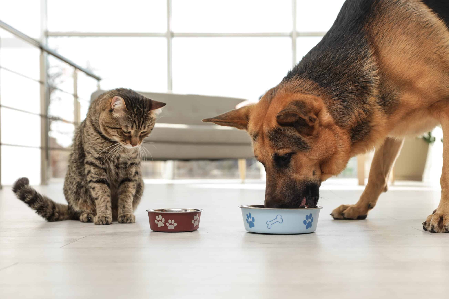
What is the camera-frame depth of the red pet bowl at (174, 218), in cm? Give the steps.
Edges: (149, 220), (199, 220)
Actual size across the view ≈ 19.8 cm
Apparent size = 199 - 149 = 50 px
Focal length ≈ 440 px
Depth = focal length × actual size / apparent size = 440 × 19.8 / 50 = 174.2 cm
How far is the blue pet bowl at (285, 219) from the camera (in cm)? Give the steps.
Edges: (243, 219), (317, 221)
Actual size across the view ≈ 27.3 cm
Apparent size = √((317 - 243)² + (221 - 219)²) = 74 px
Depth = focal length × actual size / apparent size = 440 × 27.3 / 74 = 162.3 cm
